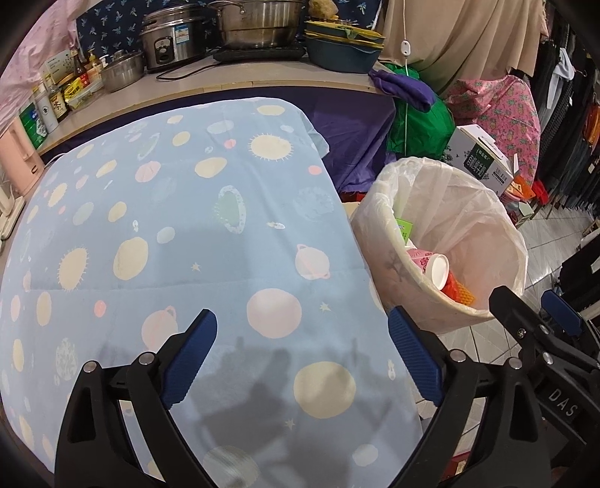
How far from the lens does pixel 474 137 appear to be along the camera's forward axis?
56.4 cm

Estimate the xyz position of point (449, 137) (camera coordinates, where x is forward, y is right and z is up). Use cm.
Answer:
(64.8, 54.0, 38.8)

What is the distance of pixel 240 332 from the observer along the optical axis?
18.5 cm

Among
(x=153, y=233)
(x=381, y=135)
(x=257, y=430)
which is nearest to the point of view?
(x=257, y=430)

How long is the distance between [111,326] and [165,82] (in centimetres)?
65.6

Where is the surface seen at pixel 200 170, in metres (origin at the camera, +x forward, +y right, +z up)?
(0.286, -0.139, 0.100)

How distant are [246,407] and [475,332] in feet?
4.12

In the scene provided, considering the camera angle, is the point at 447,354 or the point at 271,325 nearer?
the point at 447,354

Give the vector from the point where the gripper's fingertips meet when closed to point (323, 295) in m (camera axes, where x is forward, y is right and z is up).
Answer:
(0.084, 0.021, -0.014)

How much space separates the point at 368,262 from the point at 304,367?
152 mm

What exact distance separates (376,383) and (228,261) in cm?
18.2

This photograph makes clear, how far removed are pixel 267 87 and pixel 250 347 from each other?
515 mm

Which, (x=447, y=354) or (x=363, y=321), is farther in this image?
(x=363, y=321)

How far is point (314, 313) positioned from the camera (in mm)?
203

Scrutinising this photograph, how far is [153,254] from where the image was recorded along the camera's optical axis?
0.21 metres

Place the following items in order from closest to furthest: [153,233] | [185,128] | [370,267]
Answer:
[153,233]
[370,267]
[185,128]

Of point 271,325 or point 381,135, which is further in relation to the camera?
point 381,135

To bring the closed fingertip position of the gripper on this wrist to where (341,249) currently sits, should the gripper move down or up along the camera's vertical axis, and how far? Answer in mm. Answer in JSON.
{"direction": "up", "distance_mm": 28}

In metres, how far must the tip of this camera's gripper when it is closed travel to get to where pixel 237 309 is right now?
0.09

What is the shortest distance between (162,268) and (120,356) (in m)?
0.10

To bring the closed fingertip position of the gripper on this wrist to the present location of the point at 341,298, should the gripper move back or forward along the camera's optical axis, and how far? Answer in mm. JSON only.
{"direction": "forward", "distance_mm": 84}

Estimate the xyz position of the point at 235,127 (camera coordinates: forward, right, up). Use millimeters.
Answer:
(344, -110, 196)

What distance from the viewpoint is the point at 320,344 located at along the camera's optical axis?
0.19m

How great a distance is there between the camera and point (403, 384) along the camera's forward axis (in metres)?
0.17

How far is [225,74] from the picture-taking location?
17.92 inches

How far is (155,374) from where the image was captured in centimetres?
6.2

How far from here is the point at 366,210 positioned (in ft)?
0.87
